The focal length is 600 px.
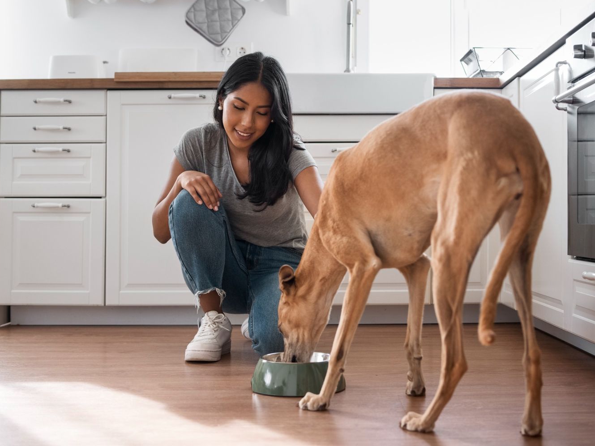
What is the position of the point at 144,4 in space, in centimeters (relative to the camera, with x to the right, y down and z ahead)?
(-89, -128, 356)

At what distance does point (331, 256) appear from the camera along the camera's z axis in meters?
1.40

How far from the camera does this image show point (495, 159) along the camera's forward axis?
103 centimetres

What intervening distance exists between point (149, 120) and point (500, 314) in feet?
5.95

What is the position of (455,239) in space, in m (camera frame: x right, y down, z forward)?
(0.27, 0.03, 1.02)

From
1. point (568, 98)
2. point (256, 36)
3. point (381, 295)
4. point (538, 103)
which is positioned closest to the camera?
point (568, 98)

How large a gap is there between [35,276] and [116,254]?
0.37 metres

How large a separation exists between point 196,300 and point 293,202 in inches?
19.5

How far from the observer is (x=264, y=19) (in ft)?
11.6

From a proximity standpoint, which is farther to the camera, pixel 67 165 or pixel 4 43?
pixel 4 43

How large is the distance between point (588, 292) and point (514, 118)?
0.87 metres

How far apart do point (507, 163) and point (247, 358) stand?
123cm

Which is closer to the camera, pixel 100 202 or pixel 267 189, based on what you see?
pixel 267 189

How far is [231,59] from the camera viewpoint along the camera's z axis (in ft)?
11.3

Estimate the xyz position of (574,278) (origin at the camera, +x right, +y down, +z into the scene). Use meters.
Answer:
(0.84, 0.17, 1.81)

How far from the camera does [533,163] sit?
102 centimetres

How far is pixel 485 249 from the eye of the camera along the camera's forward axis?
102 inches

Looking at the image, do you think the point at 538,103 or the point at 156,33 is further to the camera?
the point at 156,33

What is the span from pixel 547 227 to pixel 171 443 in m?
1.51

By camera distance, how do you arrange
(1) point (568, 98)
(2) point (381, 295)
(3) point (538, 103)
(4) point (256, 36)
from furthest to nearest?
(4) point (256, 36) → (2) point (381, 295) → (3) point (538, 103) → (1) point (568, 98)

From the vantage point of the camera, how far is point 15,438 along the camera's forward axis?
1178 millimetres

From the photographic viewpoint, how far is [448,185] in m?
1.06

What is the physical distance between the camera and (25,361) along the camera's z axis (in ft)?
6.42
